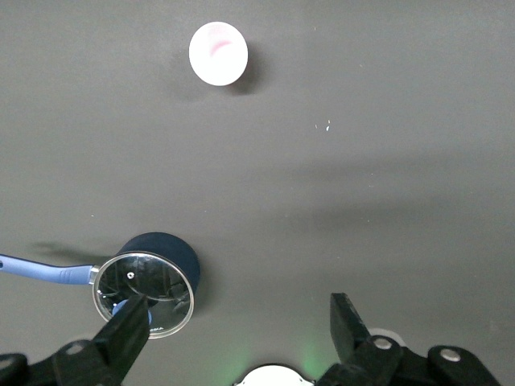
L/R offset to the cup at (217, 54) from the tips? Give it in centimetres. No need to be exact.
Left by 5 centimeters.
if the hand moves 60 centimeters straight ahead, does it still fall short of the cup at (217, 54)
No.
What's the lateral misalignment of the blue pot at (152, 273) relative to the jaws? Give it in centimetres. No need to be exact.
Left by 17 centimeters.
In the wrist-mounted camera's frame, is an up or a down shift needed to point at the cup at (217, 54)?
Up.
